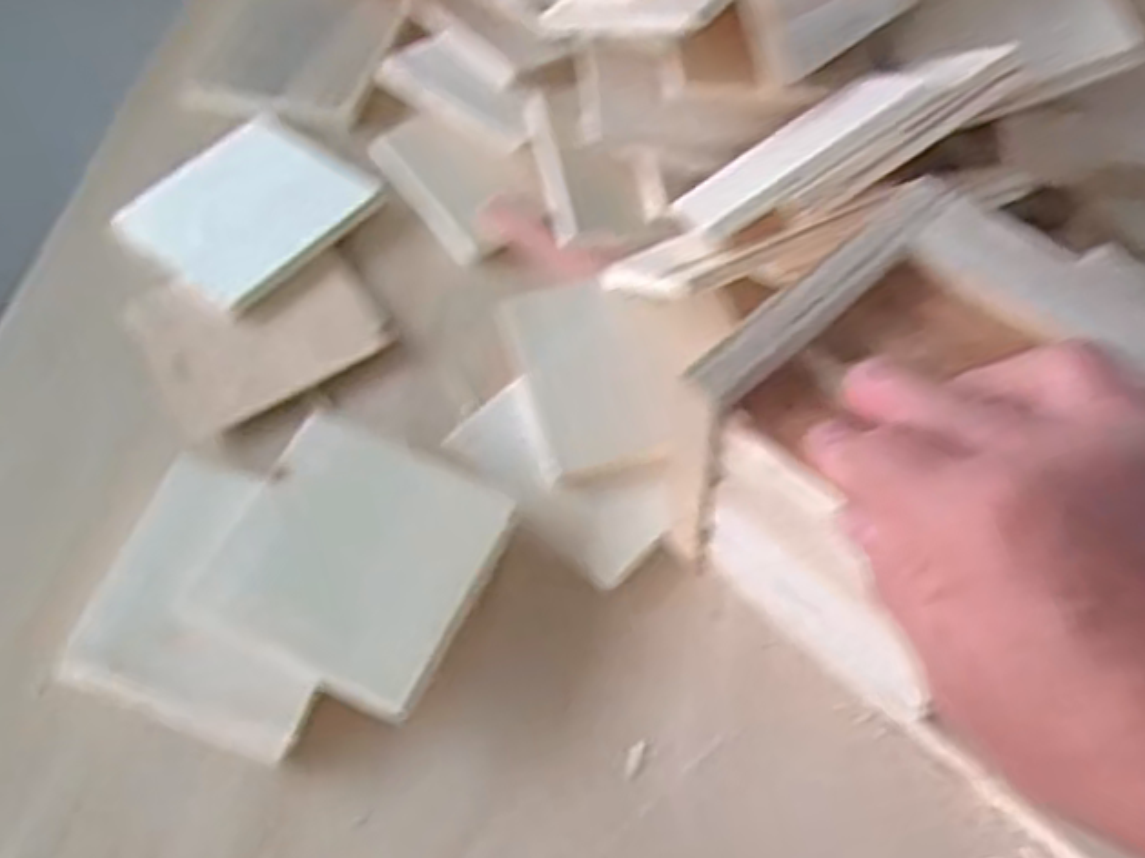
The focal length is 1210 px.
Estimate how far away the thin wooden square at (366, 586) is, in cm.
45.0
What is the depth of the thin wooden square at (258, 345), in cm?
53.7
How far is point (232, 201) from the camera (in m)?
0.58
